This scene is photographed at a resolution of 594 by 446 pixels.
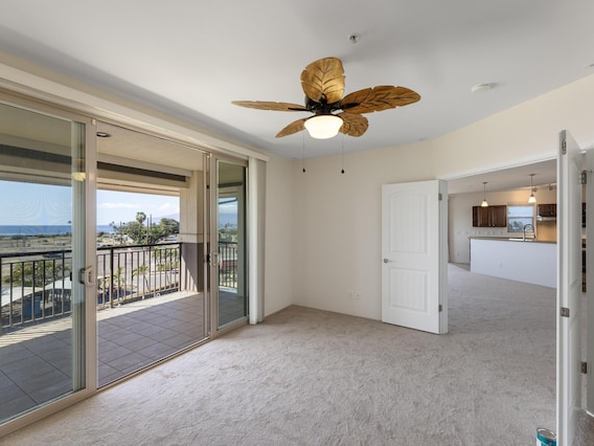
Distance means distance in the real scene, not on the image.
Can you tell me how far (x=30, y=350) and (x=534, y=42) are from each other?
156 inches

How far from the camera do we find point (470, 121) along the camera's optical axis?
3123 millimetres

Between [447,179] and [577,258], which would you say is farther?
[447,179]

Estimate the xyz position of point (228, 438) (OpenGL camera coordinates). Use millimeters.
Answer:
(-463, -1459, -1958)

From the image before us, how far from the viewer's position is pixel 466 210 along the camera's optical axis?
10.2 m

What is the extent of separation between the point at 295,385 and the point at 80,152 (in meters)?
2.68

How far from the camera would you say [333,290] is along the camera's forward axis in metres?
4.66

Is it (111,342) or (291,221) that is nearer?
(111,342)

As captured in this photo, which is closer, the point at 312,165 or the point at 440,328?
the point at 440,328

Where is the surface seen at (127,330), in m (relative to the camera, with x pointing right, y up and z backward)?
(-2.30, -1.45, -3.93)

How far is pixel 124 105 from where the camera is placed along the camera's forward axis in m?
2.52

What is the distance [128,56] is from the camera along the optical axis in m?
1.91

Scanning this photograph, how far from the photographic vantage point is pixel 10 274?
205cm

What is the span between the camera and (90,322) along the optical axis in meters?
2.40

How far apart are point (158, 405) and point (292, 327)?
196 cm

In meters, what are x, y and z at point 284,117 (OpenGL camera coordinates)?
(-0.12, 1.09, -2.98)

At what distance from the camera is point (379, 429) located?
6.63ft

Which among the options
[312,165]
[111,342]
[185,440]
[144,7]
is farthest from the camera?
[312,165]

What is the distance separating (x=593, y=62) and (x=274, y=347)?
368 cm

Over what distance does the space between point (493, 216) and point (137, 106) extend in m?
10.7

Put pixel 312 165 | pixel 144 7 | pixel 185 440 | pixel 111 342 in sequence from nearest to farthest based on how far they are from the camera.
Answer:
pixel 144 7
pixel 185 440
pixel 111 342
pixel 312 165

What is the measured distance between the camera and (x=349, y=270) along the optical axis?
4518mm

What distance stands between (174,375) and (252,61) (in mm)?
2811
